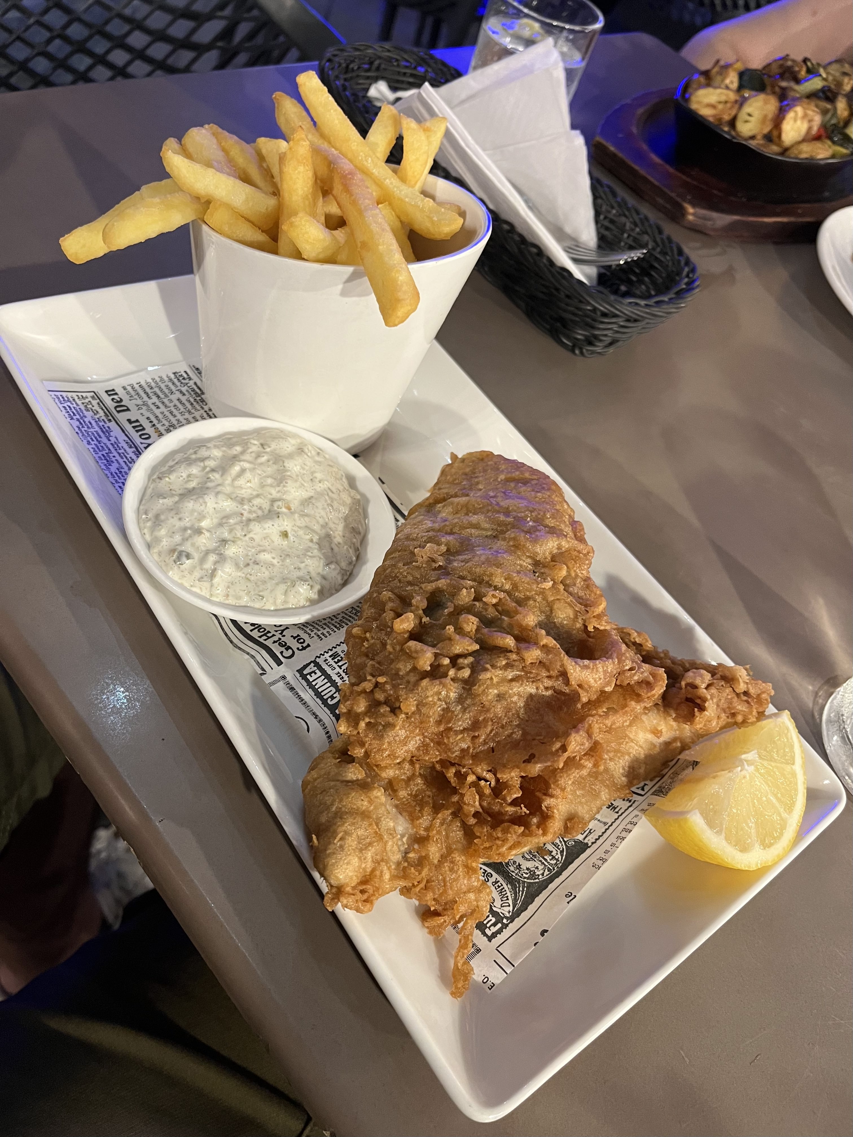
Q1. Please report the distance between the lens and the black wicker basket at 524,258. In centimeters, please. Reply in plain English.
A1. It's about 43.0 centimeters away.

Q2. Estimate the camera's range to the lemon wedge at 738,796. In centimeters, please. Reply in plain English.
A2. I'd estimate 30.6 centimeters.

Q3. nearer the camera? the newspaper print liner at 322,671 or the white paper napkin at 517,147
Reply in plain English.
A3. The newspaper print liner is closest.

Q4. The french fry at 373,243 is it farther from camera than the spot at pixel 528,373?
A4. No.

